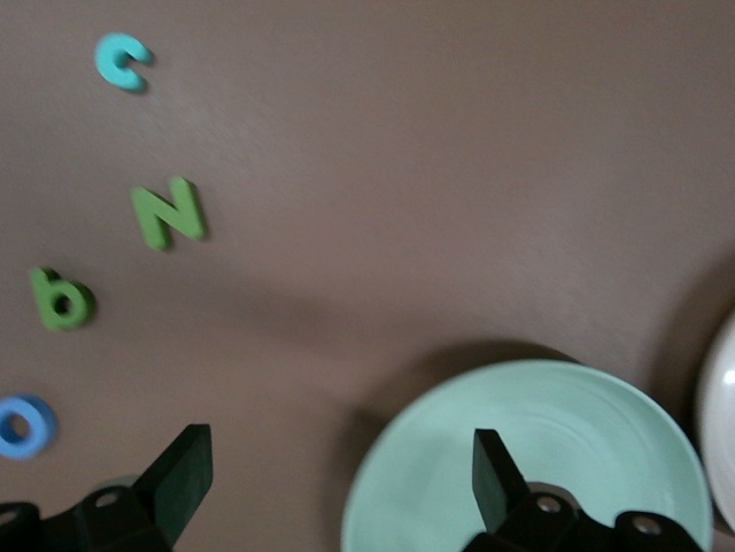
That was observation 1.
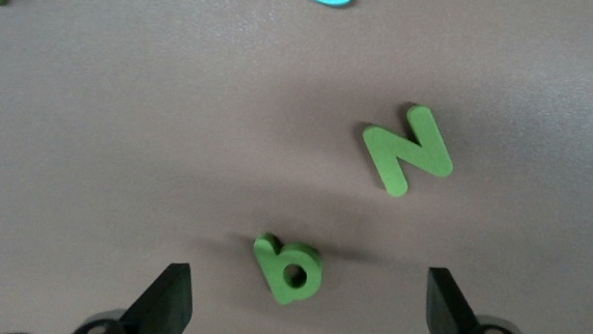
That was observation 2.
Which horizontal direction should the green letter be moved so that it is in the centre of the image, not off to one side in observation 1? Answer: right
